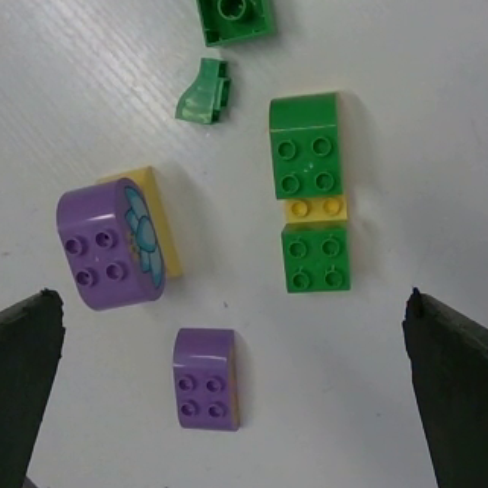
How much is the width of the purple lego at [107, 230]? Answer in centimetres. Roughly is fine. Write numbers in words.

five centimetres

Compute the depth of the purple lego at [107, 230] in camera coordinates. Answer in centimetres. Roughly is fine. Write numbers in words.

twenty-eight centimetres

